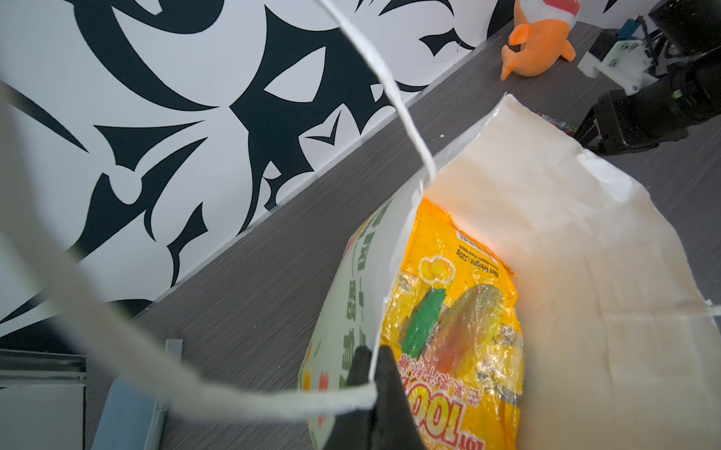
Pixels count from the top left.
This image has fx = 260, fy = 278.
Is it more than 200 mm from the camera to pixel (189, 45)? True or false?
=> true
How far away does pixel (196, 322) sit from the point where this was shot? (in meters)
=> 0.442
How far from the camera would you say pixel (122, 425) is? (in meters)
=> 0.354
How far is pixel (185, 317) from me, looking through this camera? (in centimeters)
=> 45.3
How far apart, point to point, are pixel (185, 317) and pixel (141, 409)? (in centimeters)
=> 12.2
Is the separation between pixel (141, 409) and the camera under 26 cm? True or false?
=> false
